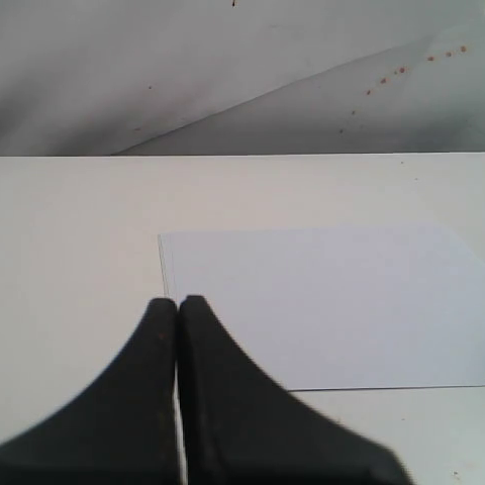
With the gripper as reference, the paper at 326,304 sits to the right.
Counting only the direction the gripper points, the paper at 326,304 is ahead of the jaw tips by 11.9 inches.
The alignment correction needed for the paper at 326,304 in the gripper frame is 5.5 inches to the right and 6.4 inches down.
